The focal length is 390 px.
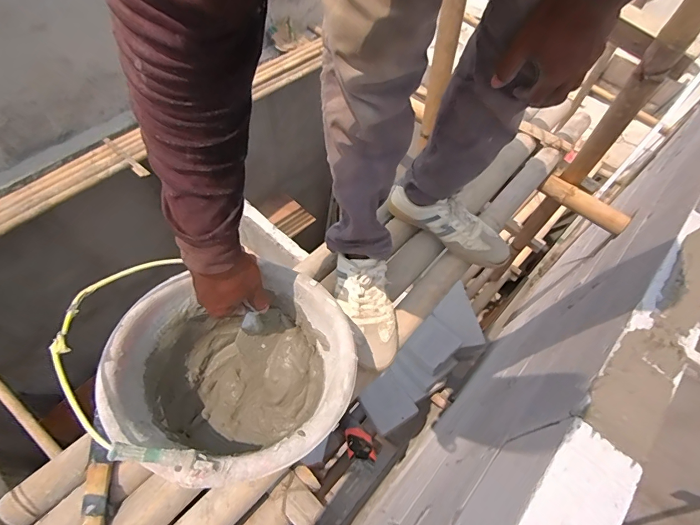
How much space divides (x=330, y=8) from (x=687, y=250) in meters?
0.57

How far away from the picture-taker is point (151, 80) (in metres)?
0.29

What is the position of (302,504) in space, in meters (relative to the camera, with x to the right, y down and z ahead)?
(-0.073, 0.375, 0.605)

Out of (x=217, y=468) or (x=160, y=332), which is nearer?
(x=217, y=468)

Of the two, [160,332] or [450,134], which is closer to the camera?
[160,332]

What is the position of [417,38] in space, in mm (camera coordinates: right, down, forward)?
(75, -249, 435)

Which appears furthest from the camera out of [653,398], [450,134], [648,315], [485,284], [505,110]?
[485,284]

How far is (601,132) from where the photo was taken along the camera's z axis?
0.92m

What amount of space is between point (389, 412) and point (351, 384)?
1.27 metres

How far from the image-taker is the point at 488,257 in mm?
814

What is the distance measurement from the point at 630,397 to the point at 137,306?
0.60 metres

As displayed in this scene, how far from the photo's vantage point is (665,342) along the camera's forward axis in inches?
18.76

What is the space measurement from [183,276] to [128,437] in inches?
8.14

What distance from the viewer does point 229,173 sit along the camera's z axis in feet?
1.19

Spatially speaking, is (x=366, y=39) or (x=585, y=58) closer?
(x=366, y=39)

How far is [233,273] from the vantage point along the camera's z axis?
42.9 cm

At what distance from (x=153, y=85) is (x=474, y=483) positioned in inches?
24.91

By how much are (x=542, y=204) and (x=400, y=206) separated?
0.69m

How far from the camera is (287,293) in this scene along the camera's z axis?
57.3 centimetres

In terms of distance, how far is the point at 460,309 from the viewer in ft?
6.03

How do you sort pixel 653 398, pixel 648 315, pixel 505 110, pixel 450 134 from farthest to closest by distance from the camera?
pixel 450 134 > pixel 505 110 > pixel 648 315 > pixel 653 398

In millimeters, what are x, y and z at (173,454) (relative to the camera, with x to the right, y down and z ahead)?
(-175, 191, 388)

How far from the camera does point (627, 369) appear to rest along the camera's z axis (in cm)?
45.5
